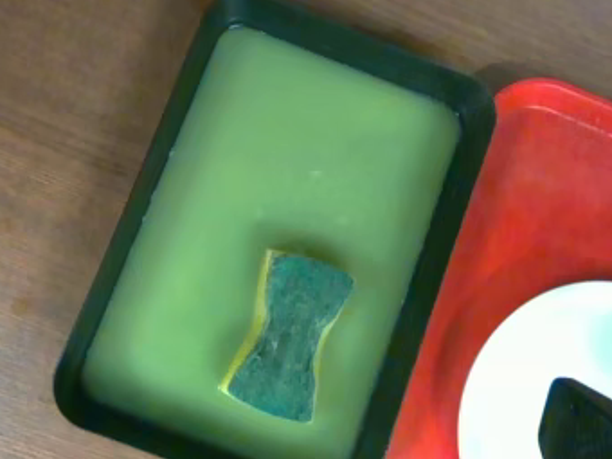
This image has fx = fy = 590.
To centre the white plate at <600, 332> by trimming the frame, which side should I trim, left or right? Answer in JSON.
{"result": "left"}
If this photo were mirrored side-to-side, on which side of centre would the white plate at <600, 332> be: left or right? Answer in JSON.
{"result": "left"}
